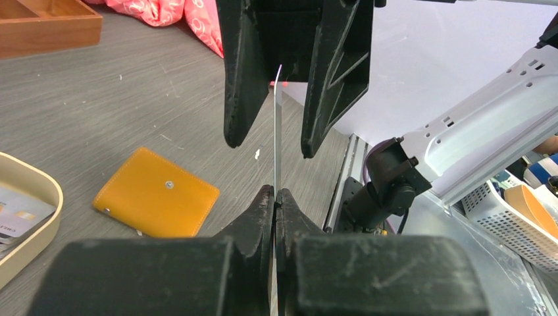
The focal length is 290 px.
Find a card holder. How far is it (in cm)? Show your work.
Position in the image: (154, 197)
Edges: (114, 174), (202, 223)
Apparent size = √((202 - 114)² + (223 - 174)²) = 101 px
Real size ≈ 10.3 cm
Depth = focal length × real size / apparent size = 290 × 10.3 / 101 = 29.6 cm
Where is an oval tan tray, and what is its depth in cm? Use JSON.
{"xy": [22, 178], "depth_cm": 24.0}
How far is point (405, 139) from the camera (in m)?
0.406
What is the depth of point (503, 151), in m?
0.603
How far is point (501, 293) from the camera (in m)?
0.576
